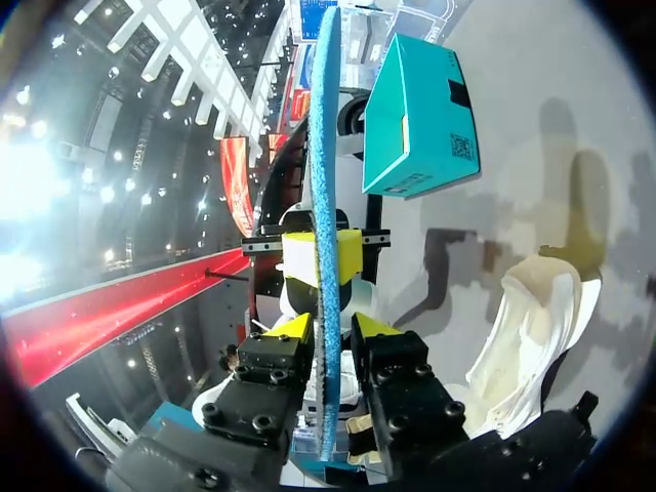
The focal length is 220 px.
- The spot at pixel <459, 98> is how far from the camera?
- approx. 288 mm
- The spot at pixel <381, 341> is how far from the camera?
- approx. 81 mm
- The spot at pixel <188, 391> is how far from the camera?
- approx. 4614 mm
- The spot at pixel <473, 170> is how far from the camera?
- approx. 300 mm
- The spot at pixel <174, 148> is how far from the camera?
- approx. 4246 mm
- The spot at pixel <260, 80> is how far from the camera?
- approx. 5698 mm
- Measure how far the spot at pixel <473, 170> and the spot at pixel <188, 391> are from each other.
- approx. 8472 mm
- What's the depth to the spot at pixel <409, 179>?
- approx. 421 mm
